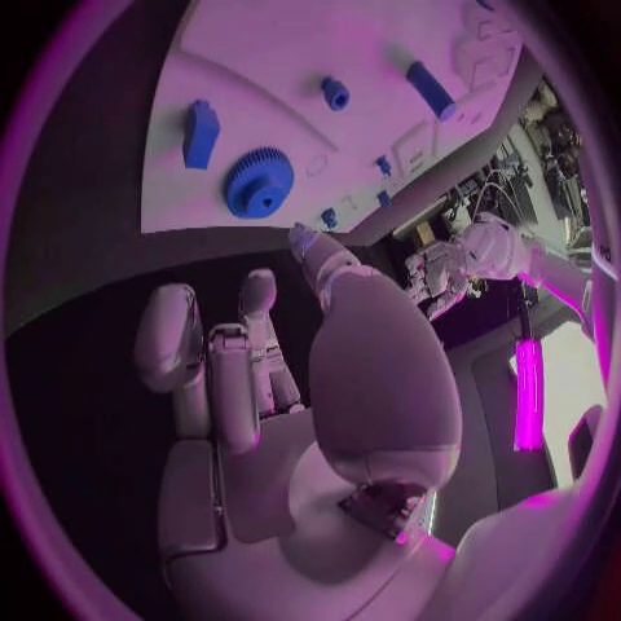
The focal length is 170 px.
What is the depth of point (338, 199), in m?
0.237
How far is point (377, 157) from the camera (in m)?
0.176
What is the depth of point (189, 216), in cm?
12.5
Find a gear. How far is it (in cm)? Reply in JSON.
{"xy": [259, 181], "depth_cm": 11.9}
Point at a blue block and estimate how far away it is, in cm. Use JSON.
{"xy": [199, 135], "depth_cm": 5.6}
